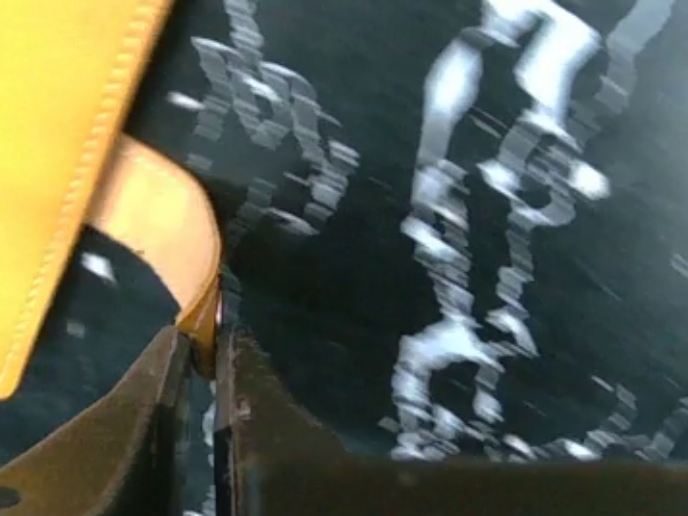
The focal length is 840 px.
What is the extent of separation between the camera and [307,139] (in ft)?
0.495

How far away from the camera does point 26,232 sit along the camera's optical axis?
157 mm

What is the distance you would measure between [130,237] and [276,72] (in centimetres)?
4.5

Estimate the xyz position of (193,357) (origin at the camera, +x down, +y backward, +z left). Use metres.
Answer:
(0.018, -0.151, 0.028)

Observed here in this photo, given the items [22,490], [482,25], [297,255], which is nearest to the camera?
[22,490]

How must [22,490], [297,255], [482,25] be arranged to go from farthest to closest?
[297,255] → [482,25] → [22,490]

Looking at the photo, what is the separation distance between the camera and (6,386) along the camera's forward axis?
0.177 meters

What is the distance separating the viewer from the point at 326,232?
0.157m

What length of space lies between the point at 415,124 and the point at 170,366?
0.059m

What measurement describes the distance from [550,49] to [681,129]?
0.023 meters

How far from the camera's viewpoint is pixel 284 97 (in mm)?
149

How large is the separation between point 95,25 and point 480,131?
2.65 inches

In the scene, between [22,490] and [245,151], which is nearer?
[22,490]

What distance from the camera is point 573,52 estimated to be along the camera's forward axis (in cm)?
13.4

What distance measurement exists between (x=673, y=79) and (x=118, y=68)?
8.9 centimetres

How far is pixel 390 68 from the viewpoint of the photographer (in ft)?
0.468

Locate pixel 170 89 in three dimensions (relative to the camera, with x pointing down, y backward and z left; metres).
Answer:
(-0.032, -0.154, 0.033)

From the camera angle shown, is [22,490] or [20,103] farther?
[20,103]

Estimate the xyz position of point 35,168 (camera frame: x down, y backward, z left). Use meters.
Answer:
(-0.017, -0.151, 0.058)

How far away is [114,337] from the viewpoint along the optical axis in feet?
0.589

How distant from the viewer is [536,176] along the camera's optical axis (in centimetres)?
14.3

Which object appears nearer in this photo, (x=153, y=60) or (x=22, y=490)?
(x=22, y=490)

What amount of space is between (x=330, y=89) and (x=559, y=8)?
0.129ft
